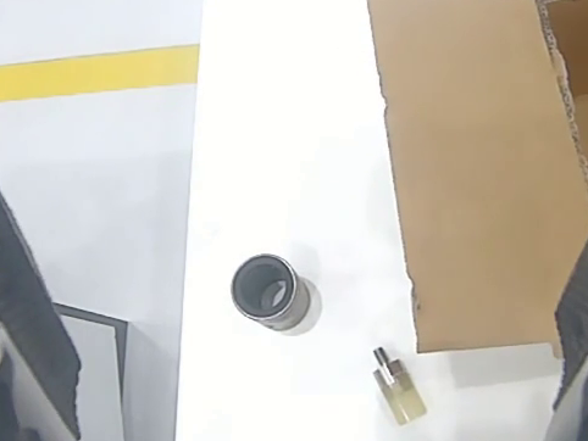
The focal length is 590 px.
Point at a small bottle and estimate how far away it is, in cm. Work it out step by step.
Position in the image: (393, 380)
Opposite edges: (378, 349), (414, 420)
Size in the image = √((414 − 378)² + (420 − 349)²) = 80 px
True size ≈ 6.2 cm
Distance = focal length × true size / size in the image = 590 × 6.2 / 80 = 45.7 cm
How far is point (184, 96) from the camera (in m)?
1.289
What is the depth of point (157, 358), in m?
1.116
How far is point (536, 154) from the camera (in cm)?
35.0
